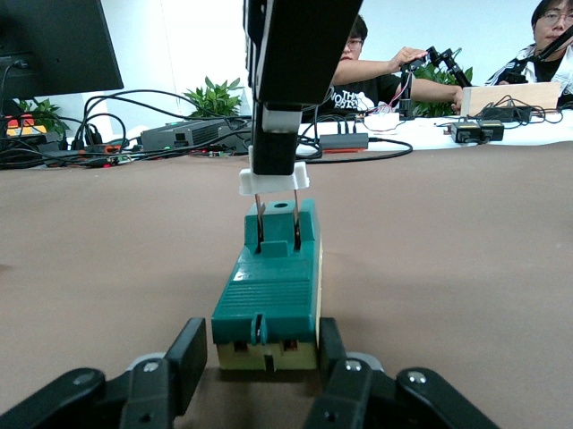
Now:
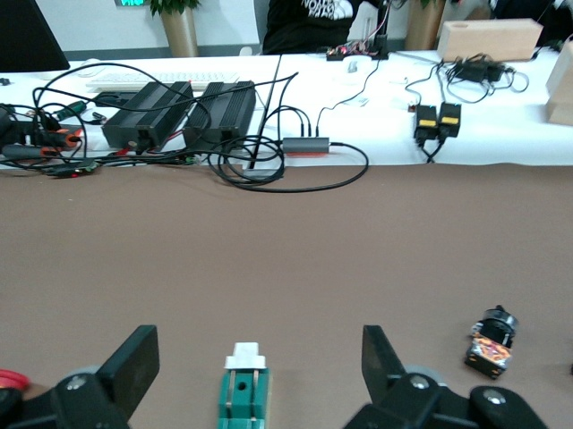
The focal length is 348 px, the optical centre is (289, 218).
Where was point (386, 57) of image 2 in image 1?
[412, 118]
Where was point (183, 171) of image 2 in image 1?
[216, 159]
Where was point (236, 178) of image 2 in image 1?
hidden
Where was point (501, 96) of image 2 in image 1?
[536, 126]
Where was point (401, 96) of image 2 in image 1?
[434, 129]
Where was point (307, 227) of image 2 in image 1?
[353, 176]
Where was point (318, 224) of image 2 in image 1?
[365, 175]
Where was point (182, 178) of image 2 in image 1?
[214, 162]
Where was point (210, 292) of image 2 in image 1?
[240, 209]
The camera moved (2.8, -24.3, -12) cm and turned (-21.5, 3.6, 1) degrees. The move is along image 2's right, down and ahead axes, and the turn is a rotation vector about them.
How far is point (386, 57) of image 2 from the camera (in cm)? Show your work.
Same point in image 1: (412, 118)
Lens distortion: small
With the camera's turn undone = (412, 118) rotated by (21.5, -3.6, -1) degrees = (407, -47)
Shift in y = -47 − 57 = -104 px
Pixels from centre = -47 − 218 = -265 px
Depth = (focal length × move down − pixels from centre × move ahead) ÷ shift = (348 × (-24.3) − (-265) × (-12)) ÷ (-104) = (-8456.4 − 3180) ÷ (-104) = -11636.4 ÷ (-104) = 111.9 cm
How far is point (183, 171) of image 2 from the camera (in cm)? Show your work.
Same point in image 1: (216, 159)
Lens distortion: small
With the camera's turn undone = (216, 159) rotated by (21.5, -3.6, -1) degrees = (177, 7)
Shift in y = 7 − 171 = -164 px
Pixels from centre = 7 − 218 = -211 px
Depth = (focal length × move down − pixels from centre × move ahead) ÷ shift = (348 × (-24.3) − (-211) × (-12)) ÷ (-164) = (-8456.4 − 2532) ÷ (-164) = -10988.4 ÷ (-164) = 67.0 cm
